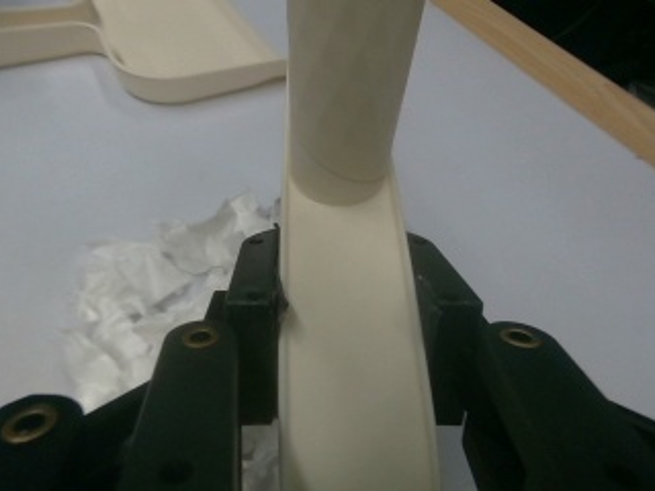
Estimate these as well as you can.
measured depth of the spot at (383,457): 0.068 m
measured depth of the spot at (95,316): 0.165 m
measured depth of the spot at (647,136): 0.331 m
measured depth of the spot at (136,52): 0.274 m
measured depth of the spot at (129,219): 0.196 m
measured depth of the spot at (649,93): 1.608 m
